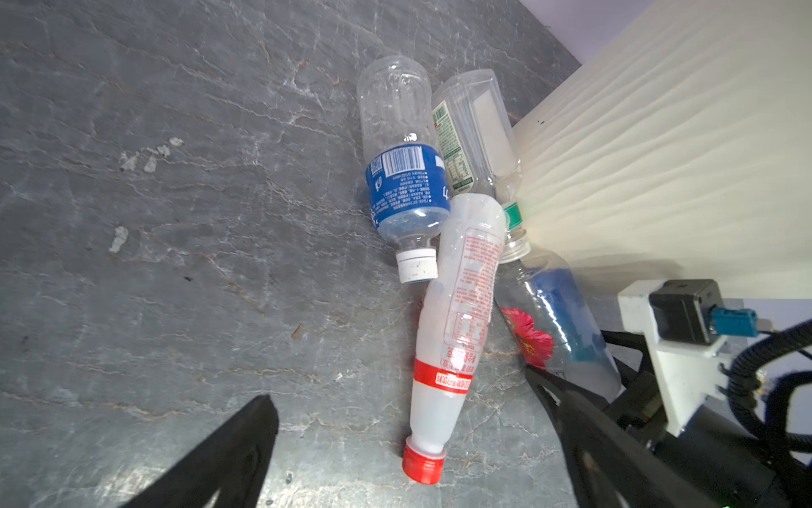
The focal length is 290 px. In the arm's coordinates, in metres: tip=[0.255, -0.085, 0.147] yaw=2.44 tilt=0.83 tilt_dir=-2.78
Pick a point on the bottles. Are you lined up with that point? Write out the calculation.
Bottles: pixel (457, 307)
Going straight down, the gripper lands at: (321, 365)
Error right in the picture ≈ 0.085 m
Error up in the picture ≈ 0.038 m
Picture right, in the arm's axes = (cos(yaw), sin(yaw)) = (cos(2.44), sin(2.44)) = (-0.764, 0.645)
Picture up, in the arm's axes = (-sin(yaw), cos(yaw)) = (-0.645, -0.764)
Move = error right × picture right + error up × picture up = 0.085 × (-0.764, 0.645) + 0.038 × (-0.645, -0.764) = (-0.089, 0.026) m
Goal = tip + move = (0.255, -0.085) + (-0.089, 0.026) = (0.166, -0.059) m
Distance to move = √((-0.089)² + 0.026²) = 0.093 m
Lined up (within 0.02 m)? 0.093 ≥ 0.02, so no
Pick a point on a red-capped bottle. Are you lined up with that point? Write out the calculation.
Red-capped bottle: pixel (452, 334)
Going straight down, the gripper lands at: (321, 365)
Error right in the picture ≈ 0.081 m
Error up in the picture ≈ 0.020 m
Picture right, in the arm's axes = (cos(yaw), sin(yaw)) = (cos(2.44), sin(2.44)) = (-0.764, 0.645)
Picture up, in the arm's axes = (-sin(yaw), cos(yaw)) = (-0.645, -0.764)
Move = error right × picture right + error up × picture up = 0.081 × (-0.764, 0.645) + 0.020 × (-0.645, -0.764) = (-0.075, 0.037) m
Goal = tip + move = (0.255, -0.085) + (-0.075, 0.037) = (0.180, -0.048) m
Distance to move = √((-0.075)² + 0.037²) = 0.084 m
Lined up (within 0.02 m)? 0.084 ≥ 0.02, so no
